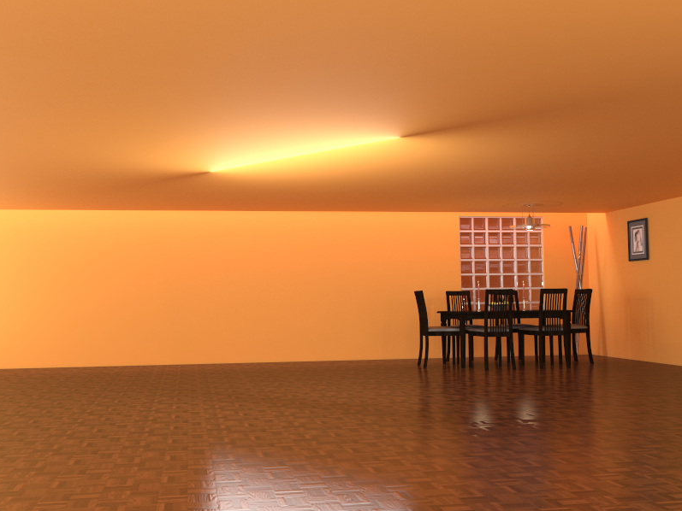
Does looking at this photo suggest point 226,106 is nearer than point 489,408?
Yes

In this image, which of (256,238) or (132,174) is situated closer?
(132,174)

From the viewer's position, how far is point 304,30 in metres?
2.84

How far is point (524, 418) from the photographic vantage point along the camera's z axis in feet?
14.7

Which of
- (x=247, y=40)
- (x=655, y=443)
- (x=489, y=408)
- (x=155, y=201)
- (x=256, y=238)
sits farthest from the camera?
(x=256, y=238)

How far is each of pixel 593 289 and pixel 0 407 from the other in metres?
7.03

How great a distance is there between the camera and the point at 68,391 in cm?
598

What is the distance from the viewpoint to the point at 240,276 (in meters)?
8.76

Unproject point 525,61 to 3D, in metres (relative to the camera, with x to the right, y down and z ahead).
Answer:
(0.79, -0.83, 3.30)

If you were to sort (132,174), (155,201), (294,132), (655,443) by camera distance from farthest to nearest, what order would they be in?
(155,201) > (132,174) > (294,132) > (655,443)

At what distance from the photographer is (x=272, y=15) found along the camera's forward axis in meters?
2.69

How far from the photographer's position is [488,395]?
5.58m

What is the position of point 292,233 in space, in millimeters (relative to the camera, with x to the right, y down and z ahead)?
(-575, -256, 8908)

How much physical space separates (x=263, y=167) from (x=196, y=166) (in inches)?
19.9

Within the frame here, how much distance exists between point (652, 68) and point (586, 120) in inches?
38.6

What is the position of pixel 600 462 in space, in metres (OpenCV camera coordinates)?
(1.10, 0.88, 3.27)

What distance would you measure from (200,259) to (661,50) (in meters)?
6.27

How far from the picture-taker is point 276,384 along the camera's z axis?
21.1 feet

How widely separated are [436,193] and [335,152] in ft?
7.59

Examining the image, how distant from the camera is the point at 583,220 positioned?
9.65 meters

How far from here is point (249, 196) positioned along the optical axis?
7.22 meters

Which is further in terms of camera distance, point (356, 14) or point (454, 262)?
point (454, 262)

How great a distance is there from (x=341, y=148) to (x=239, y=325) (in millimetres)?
4140
